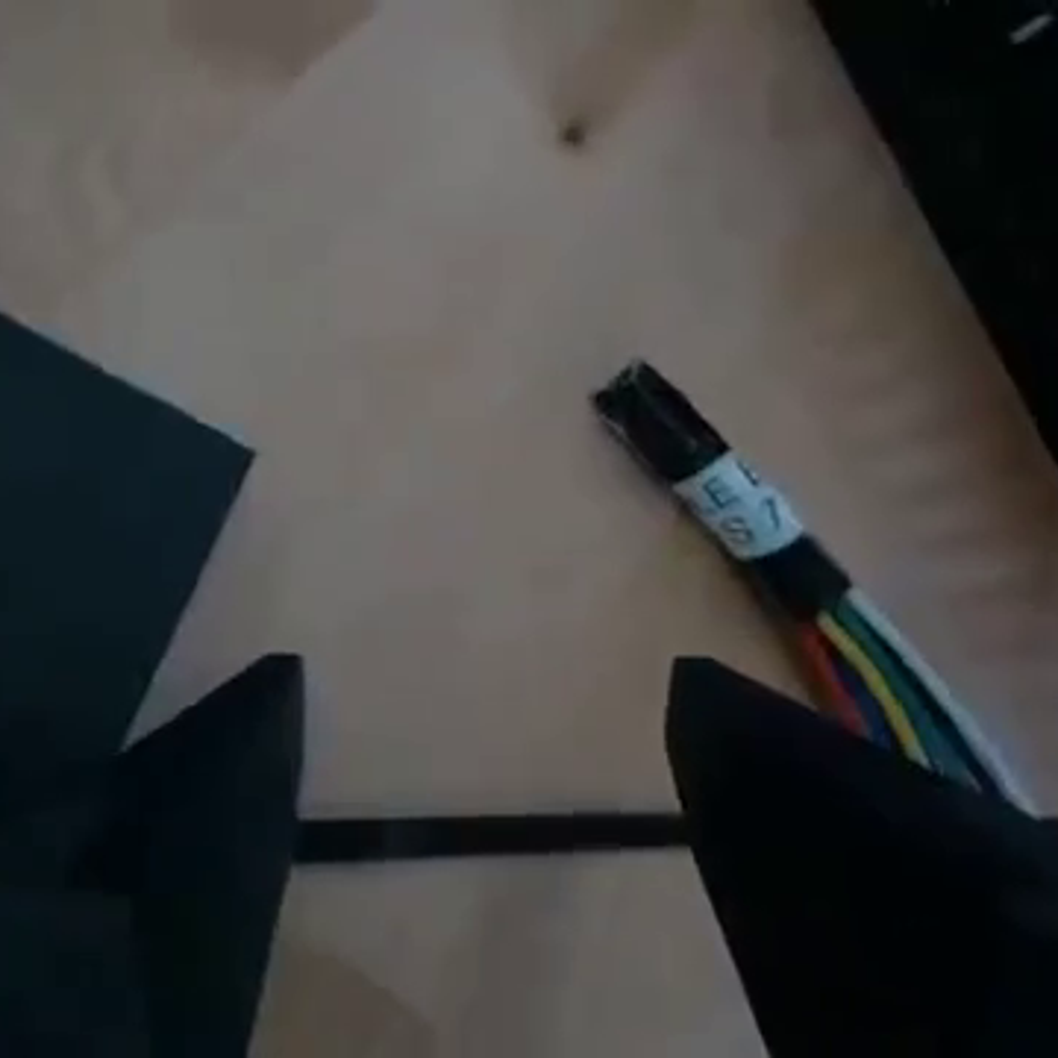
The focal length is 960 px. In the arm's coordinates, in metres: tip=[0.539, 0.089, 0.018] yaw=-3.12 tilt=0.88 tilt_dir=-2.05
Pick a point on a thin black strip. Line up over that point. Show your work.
Thin black strip: at (471, 839)
Where the gripper would land: (451, 708)
Error right in the image ≈ 0.004 m
Error up in the image ≈ -0.015 m
Image right, in the arm's axes = (cos(yaw), sin(yaw)) = (cos(-3.12), sin(-3.12)) = (-1.000, -0.022)
Image up, in the arm's axes = (-sin(yaw), cos(yaw)) = (0.022, -1.000)
Move = error right × image right + error up × image up = 0.004 × (-1.000, -0.022) + (-0.015) × (0.022, -1.000) = (-0.004, 0.015) m
New position = tip + move = (0.539, 0.089) + (-0.004, 0.015) = (0.535, 0.104) m
Distance to move = √((-0.004)² + 0.015²) = 0.016 m
Already lined up (within 0.02 m)? 0.016 < 0.02, so yes
